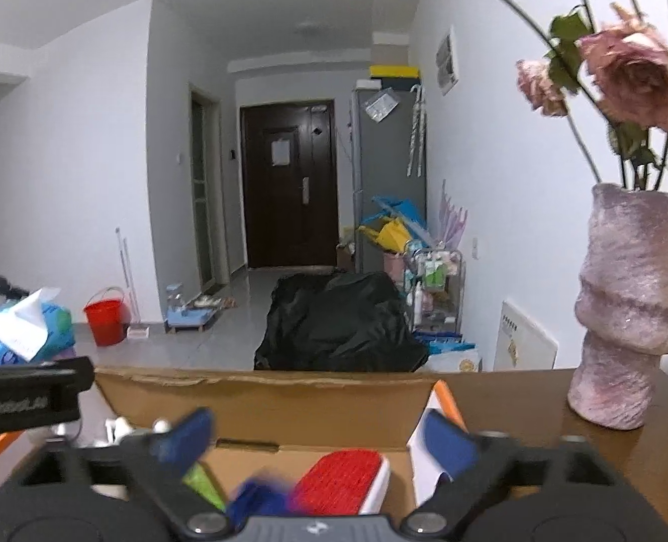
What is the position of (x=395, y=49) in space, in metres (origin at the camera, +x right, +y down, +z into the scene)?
(0.594, -2.144, 3.109)

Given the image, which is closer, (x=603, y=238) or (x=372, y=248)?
(x=603, y=238)

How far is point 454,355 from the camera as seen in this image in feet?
4.97

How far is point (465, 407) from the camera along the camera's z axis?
35.9cm

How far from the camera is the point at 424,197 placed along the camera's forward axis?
2803mm

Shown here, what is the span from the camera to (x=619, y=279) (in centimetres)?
26.9

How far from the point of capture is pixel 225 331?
2.62 meters

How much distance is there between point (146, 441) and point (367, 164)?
9.290ft

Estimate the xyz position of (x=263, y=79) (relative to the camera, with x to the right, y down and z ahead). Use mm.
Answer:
(-844, -2430, 4188)

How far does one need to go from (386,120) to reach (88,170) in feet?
7.48

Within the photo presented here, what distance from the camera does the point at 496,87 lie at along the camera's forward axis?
48.55 inches

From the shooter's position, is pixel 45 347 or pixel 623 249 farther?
pixel 45 347

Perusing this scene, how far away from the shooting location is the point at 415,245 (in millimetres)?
2146

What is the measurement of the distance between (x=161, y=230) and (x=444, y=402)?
2.77m

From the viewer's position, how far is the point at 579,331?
0.77 m

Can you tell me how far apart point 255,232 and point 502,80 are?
3.83 metres

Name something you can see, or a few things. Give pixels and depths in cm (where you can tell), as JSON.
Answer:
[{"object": "blue cap", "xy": [260, 497]}, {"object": "red brush", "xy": [343, 474], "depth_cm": 21.4}]

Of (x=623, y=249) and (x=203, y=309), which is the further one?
(x=203, y=309)
